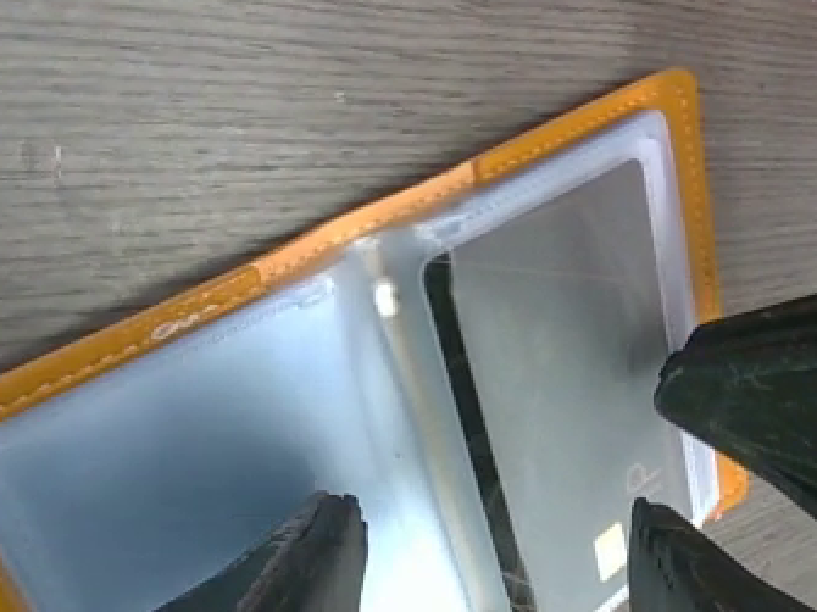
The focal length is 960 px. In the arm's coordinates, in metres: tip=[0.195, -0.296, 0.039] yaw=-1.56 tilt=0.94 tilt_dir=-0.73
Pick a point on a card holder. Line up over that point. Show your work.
Card holder: pixel (447, 354)
Spot straight below the gripper: (404, 491)
Error right in the image ~ 0.007 m
Error up in the image ~ 0.023 m
Image right, in the arm's axes = (cos(yaw), sin(yaw)) = (cos(-1.56), sin(-1.56)) = (0.011, -1.000)
Image up, in the arm's axes = (-sin(yaw), cos(yaw)) = (1.000, 0.011)
Move = error right * image right + error up * image up = 0.007 * (0.011, -1.000) + 0.023 * (1.000, 0.011) = (0.023, -0.007) m
Goal = tip + move = (0.195, -0.296) + (0.023, -0.007) = (0.218, -0.303) m
Length of the move = sqrt(0.023**2 + (-0.007)**2) = 0.024 m
Lined up to begin with (within 0.02 m)? 0.024 >= 0.02, so no
